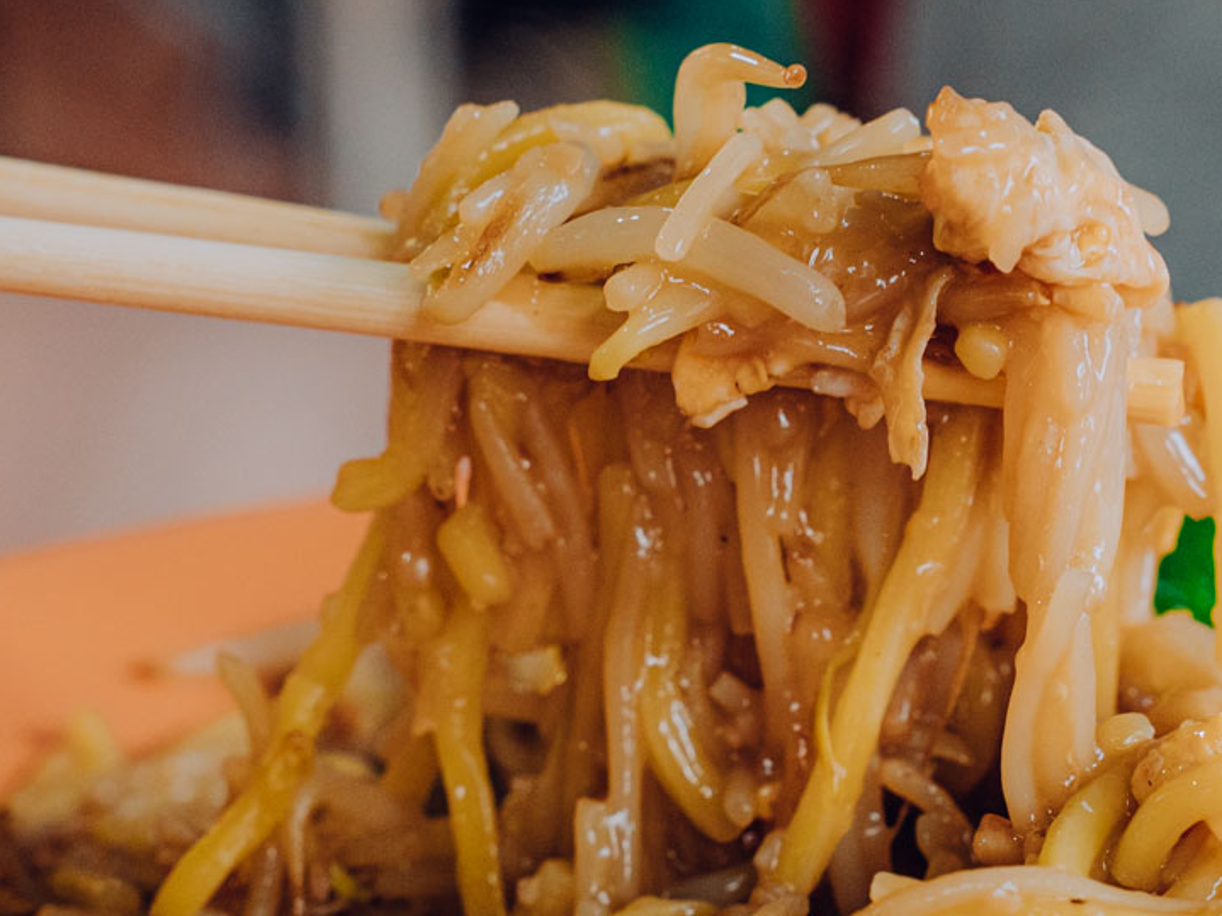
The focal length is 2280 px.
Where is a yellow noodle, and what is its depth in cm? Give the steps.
Position in the image: (884, 653)
Endpoints: (792, 887), (976, 418)
Apparent size = √((976 − 792)² + (887 − 418)²) = 504 px
Real size ≈ 3.8 cm
Distance from the camera = focal length × real size ÷ apparent size = 2280 × 3.8 ÷ 504 = 17.2 cm
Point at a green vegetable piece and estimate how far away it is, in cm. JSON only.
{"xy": [1202, 597], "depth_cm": 19.1}
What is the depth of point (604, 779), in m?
0.188
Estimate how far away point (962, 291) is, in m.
0.164
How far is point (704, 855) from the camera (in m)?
0.184
